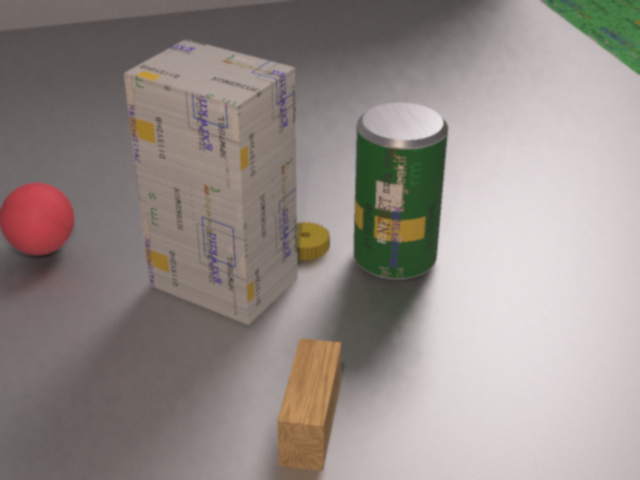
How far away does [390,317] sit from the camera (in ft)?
2.315

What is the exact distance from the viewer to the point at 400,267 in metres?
0.731

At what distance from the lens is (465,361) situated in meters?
0.666

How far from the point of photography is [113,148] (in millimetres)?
913

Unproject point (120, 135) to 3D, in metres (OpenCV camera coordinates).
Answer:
(-0.193, -0.101, 0.934)

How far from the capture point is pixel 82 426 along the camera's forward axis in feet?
2.015

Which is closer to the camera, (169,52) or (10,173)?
(169,52)

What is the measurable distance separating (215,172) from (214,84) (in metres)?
0.058

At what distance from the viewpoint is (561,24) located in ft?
3.836

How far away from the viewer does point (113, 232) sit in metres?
0.796

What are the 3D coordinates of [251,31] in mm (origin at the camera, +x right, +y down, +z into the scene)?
(-81, -247, 1149)

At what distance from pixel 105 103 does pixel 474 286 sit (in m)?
0.457

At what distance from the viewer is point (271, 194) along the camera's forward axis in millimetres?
668

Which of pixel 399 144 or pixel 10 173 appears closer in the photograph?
pixel 399 144

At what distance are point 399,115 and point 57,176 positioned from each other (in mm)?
339

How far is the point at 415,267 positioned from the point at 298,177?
0.181 meters

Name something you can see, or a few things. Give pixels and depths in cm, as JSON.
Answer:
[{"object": "box", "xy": [216, 176], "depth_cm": 63.8}, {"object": "ball", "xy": [36, 218], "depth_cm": 73.3}]

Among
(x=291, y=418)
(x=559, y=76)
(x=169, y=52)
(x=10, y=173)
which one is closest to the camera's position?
(x=291, y=418)
